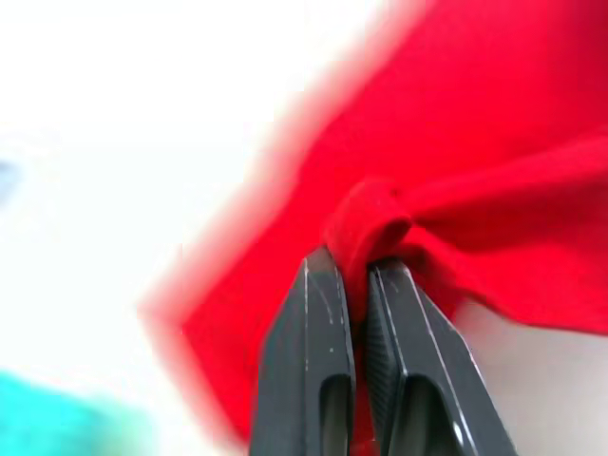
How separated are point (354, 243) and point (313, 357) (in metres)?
0.026

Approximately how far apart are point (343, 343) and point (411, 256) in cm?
3.2

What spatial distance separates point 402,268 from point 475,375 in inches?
0.90

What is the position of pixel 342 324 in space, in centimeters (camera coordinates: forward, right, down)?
(6.4, 0.7, 1.7)

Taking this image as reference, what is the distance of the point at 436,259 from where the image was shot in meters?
0.085

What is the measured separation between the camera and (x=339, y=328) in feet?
0.208

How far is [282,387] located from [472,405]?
2.8cm

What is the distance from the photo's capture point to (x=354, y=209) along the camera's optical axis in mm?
84

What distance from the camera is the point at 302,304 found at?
2.66 inches

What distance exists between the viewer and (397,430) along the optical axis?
0.207 feet

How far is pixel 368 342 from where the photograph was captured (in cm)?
7.2

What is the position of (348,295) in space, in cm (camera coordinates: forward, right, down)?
(7.5, 0.9, 1.4)

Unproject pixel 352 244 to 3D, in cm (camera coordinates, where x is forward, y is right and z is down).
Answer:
(7.7, 1.0, 0.4)

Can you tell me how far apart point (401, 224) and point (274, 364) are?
0.041m

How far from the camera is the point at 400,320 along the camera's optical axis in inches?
2.57

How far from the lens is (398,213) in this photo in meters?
0.078

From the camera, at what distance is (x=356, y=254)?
0.075 metres
